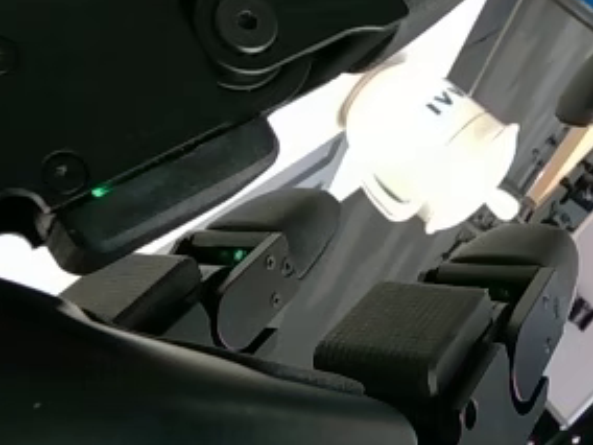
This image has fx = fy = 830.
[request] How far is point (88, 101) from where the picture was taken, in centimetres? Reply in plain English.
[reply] Point (88, 101) appears at a camera distance of 7.9 centimetres.
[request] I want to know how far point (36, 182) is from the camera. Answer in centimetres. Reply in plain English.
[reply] Point (36, 182) has a depth from the camera of 7.6 centimetres.
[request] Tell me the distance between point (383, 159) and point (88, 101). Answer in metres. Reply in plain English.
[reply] Going straight from point (383, 159) to point (88, 101) covers 0.494 metres.
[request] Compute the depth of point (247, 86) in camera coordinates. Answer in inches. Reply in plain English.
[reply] Measured from the camera, point (247, 86) is 3.3 inches away.
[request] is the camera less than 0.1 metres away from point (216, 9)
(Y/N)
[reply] Y
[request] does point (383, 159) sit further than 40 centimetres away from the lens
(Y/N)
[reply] Y
